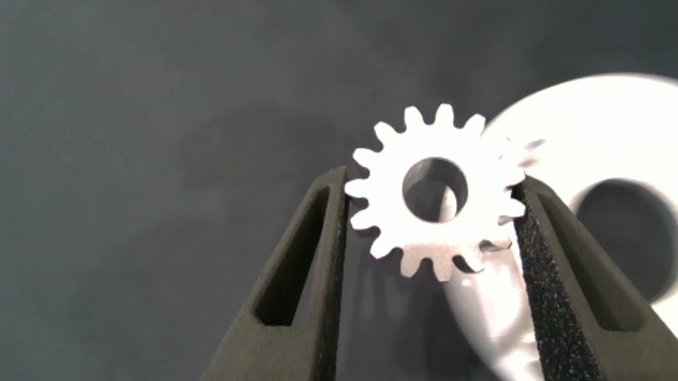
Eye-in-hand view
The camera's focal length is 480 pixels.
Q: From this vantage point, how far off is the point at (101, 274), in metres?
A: 0.206 m
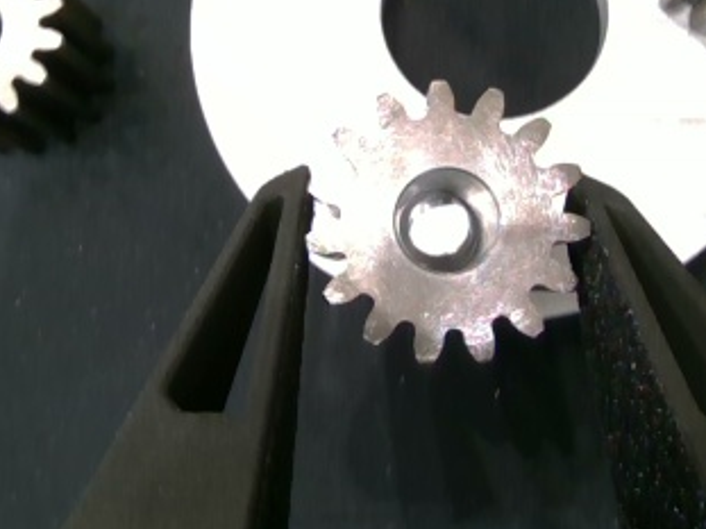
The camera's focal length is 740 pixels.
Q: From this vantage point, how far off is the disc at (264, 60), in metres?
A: 0.165 m
